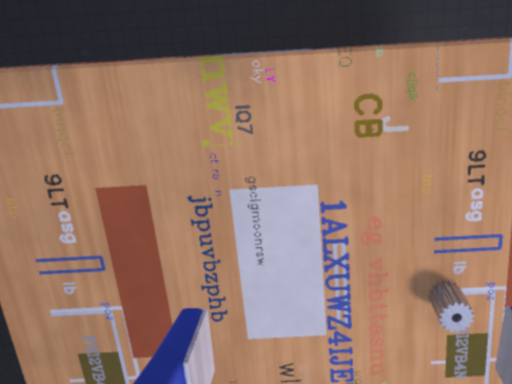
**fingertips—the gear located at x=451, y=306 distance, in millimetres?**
145 millimetres

